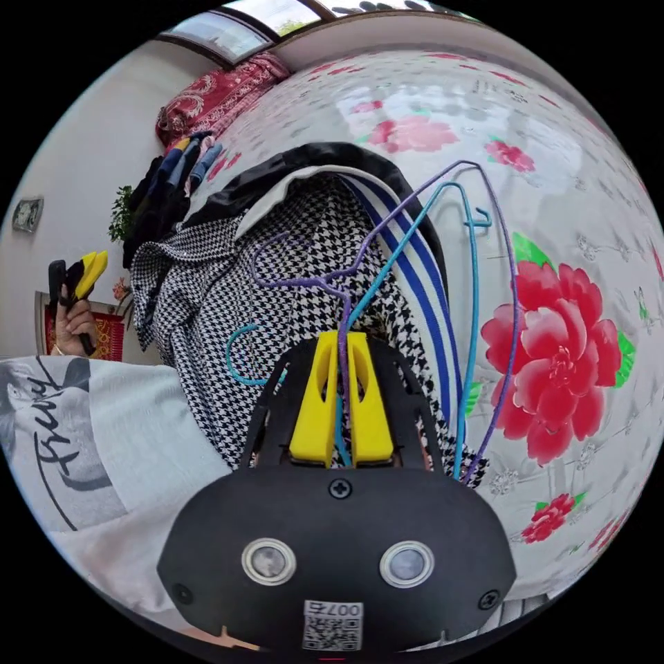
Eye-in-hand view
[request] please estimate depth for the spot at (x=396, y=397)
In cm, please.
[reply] 7.7 centimetres
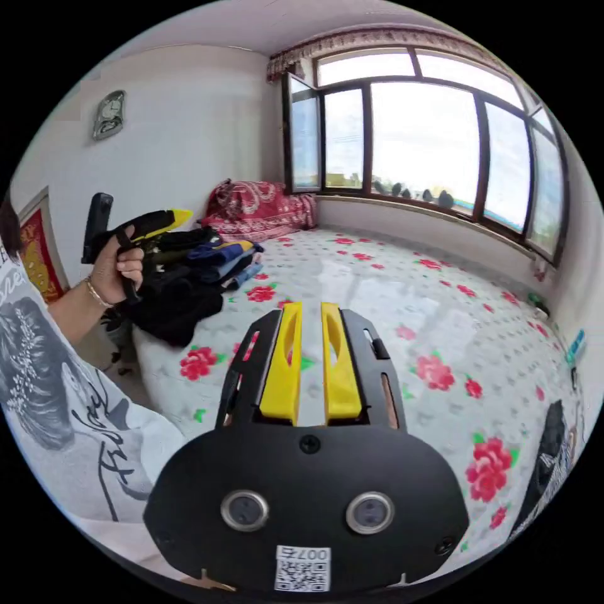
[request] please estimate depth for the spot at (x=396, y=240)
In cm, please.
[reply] 139.7 centimetres
